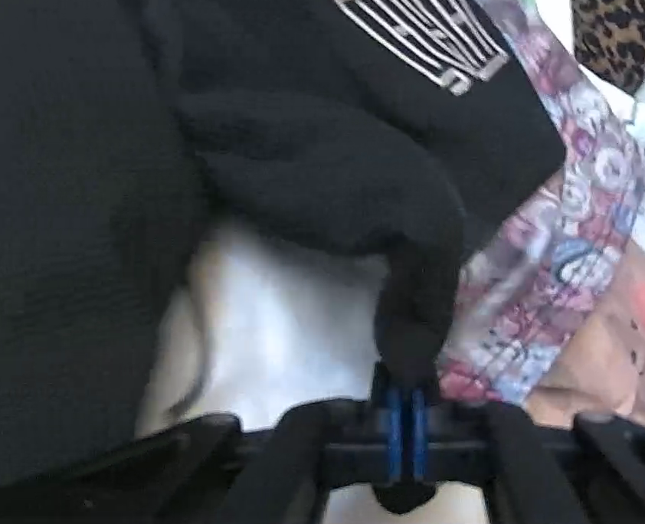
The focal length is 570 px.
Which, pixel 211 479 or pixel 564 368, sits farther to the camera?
pixel 564 368

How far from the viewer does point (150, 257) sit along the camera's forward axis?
0.444 ft

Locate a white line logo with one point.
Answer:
(427, 24)

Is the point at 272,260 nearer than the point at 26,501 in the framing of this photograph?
No

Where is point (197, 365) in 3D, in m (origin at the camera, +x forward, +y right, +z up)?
(0.152, -0.035, -0.028)

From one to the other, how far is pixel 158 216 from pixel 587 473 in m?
0.111

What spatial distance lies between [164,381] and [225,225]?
52mm

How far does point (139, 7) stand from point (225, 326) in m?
0.097

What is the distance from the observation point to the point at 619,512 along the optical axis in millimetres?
67

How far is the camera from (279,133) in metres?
0.152

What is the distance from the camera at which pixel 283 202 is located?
150mm

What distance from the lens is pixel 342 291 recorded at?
183mm

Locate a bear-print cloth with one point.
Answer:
(558,254)

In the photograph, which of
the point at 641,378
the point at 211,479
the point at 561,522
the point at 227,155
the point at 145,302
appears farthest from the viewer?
the point at 641,378

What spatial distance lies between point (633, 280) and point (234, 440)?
10.59 inches

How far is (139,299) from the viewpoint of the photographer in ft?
0.429

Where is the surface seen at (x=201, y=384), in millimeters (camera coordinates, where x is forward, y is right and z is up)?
(150, -33, -33)

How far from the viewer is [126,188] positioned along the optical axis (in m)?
0.132

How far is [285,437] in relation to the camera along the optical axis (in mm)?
91
